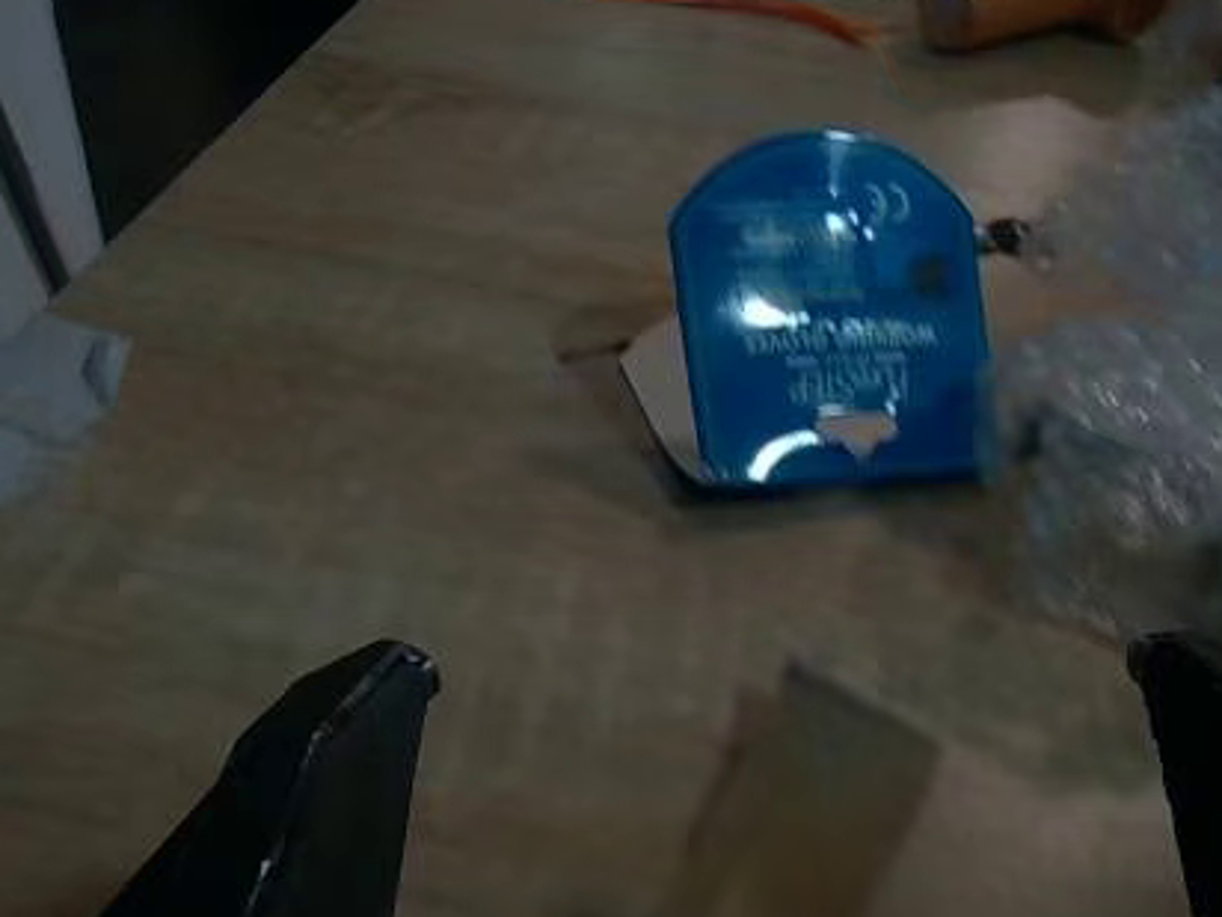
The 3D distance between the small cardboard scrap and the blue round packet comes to 0.109 metres.
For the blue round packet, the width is 0.069 metres.
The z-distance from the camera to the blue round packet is 0.263 metres.
